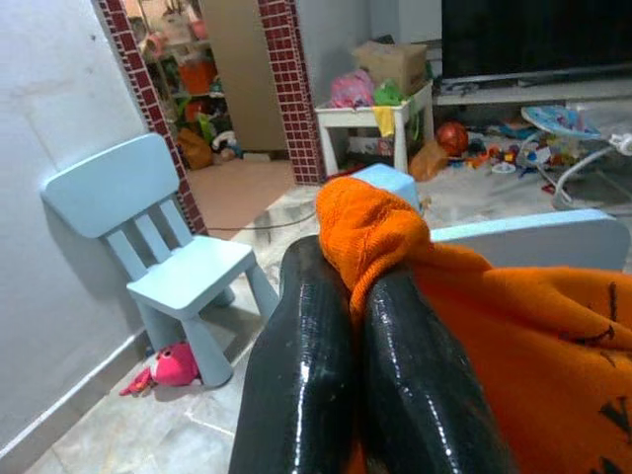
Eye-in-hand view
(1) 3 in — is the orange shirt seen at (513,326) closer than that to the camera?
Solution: no
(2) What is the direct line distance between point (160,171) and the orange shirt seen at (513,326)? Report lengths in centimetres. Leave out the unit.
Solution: 127.0
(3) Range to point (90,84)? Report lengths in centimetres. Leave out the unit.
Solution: 109.8
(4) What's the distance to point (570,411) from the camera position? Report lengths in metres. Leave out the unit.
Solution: 0.108
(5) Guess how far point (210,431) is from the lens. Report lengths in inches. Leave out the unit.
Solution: 41.0
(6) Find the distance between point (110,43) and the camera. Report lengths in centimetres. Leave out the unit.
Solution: 112.7
